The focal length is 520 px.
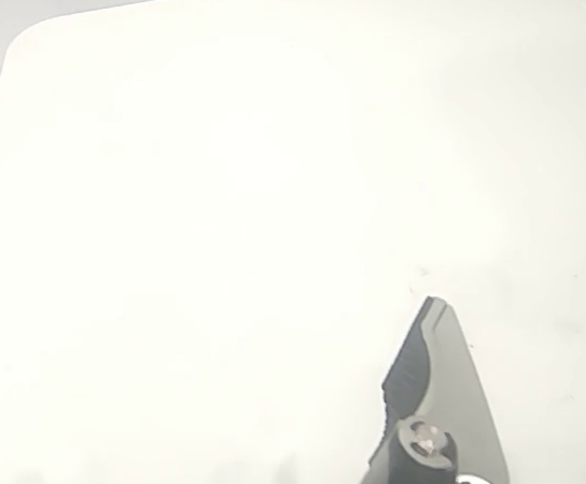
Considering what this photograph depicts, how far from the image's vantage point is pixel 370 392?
0.28 m

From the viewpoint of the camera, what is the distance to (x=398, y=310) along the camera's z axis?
0.31 metres

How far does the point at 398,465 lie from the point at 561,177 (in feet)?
1.12

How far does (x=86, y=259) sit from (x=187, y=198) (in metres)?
0.08

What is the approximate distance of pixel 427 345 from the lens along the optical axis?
0.11 metres

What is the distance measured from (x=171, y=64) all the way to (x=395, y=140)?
203 millimetres

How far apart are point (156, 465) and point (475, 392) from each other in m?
0.19

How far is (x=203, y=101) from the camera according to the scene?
42.1cm

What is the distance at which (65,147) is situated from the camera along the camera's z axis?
0.39 meters

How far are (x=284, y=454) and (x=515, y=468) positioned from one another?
0.344 feet

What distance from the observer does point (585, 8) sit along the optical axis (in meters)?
0.51

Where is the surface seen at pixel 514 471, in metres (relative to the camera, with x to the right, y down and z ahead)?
(0.101, 0.106, 0.259)

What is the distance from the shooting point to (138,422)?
0.26 m

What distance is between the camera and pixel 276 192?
0.36 meters

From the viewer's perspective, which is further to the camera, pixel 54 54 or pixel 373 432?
pixel 54 54

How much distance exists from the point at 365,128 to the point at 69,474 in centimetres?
30.7

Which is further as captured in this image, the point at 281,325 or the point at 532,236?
the point at 532,236

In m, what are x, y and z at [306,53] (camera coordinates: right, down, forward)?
(0.010, -0.159, 0.462)

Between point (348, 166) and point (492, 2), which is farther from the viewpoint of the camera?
point (492, 2)

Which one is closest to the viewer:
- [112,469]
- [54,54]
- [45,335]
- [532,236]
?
[112,469]

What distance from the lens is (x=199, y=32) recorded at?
481 mm

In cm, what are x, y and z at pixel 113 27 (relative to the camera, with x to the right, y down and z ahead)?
(-17.1, -21.1, 48.9)

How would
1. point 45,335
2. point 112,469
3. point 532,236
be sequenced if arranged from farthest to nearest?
point 532,236 → point 45,335 → point 112,469
